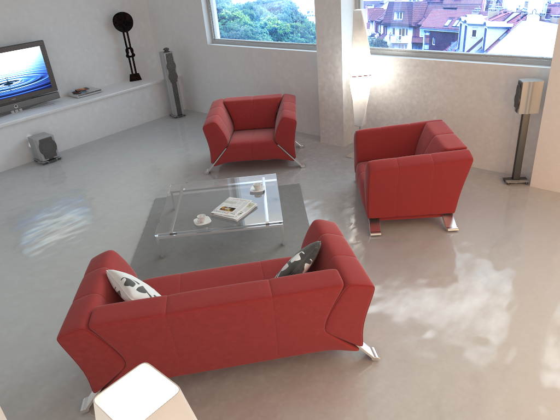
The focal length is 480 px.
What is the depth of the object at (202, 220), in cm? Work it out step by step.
Endpoints: (193, 220), (211, 220)
Actual size: about 16.6 cm
Apparent size = 211 - 193 = 18 px
Depth = focal length * actual size / apparent size = 480 * 16.6 / 18 = 442.7 cm
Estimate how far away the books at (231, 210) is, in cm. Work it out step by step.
Endpoints: (210, 214), (257, 204)
Actual size: about 45.3 cm
Apparent size = sqrt((257 - 210)^2 + (214 - 204)^2) = 48 px
Depth = focal length * actual size / apparent size = 480 * 45.3 / 48 = 453.0 cm
